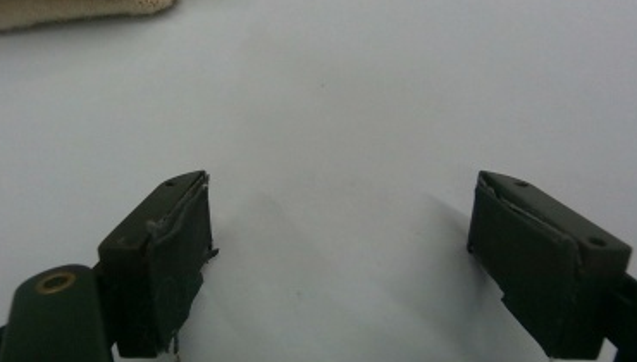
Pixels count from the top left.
Camera distance of point <147, 305>? Answer: About 6.3 centimeters.
Camera-to-point <374, 249> range? Answer: About 10.9 centimeters.
Estimate the real-world distance between point <374, 249> and point <147, 305>. Answer: About 6.4 centimeters.
Judging from the image, how far is point <395, 49> from point <329, 47>? Answer: About 2.5 centimeters.
how much behind point <360, 352> is point <209, 161> Answer: About 2.2 centimeters.
Please compute the straight-line distance between point <405, 97> and point <209, 161>. Answer: About 7.2 centimeters.
